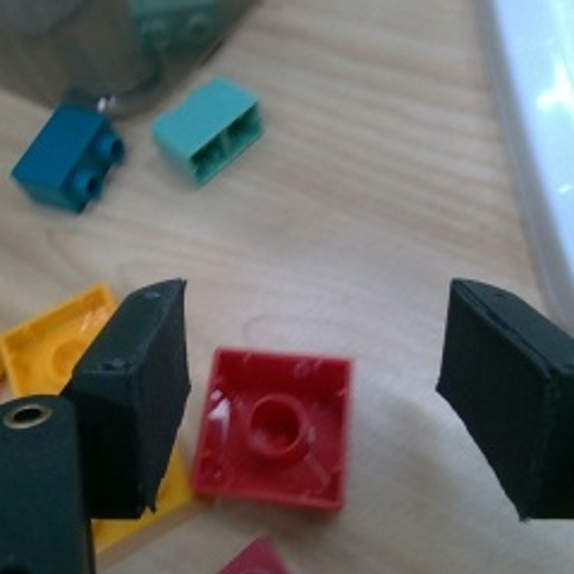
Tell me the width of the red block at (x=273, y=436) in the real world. Around 3.4 cm across.
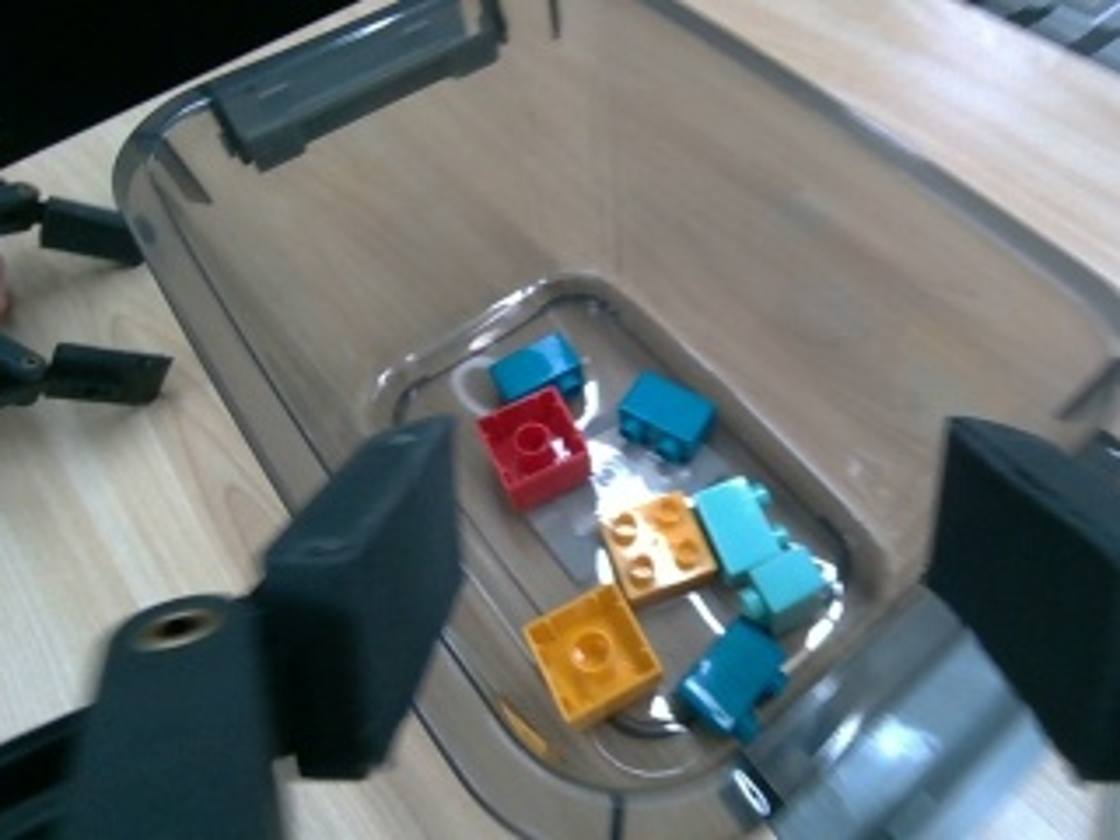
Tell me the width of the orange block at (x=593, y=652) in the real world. Around 3.2 cm across.
